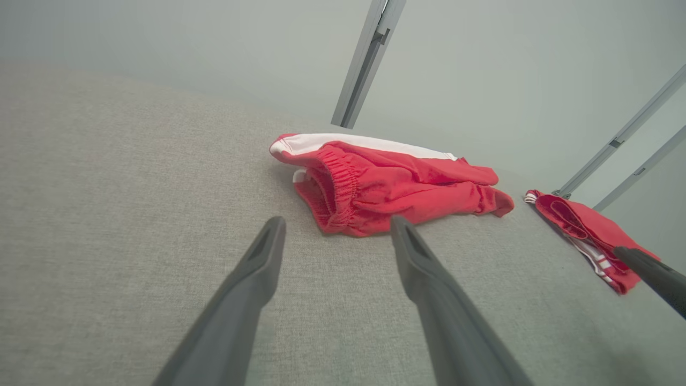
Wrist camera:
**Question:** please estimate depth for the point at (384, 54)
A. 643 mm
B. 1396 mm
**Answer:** A

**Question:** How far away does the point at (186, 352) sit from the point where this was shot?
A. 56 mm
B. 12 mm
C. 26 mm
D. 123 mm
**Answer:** A

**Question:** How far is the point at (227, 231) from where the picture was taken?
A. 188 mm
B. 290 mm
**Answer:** A

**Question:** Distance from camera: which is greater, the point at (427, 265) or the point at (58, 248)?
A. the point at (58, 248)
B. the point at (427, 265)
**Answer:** A

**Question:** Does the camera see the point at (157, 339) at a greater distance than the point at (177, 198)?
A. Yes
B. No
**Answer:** B

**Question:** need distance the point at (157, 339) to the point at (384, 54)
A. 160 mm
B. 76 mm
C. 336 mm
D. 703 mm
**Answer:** D

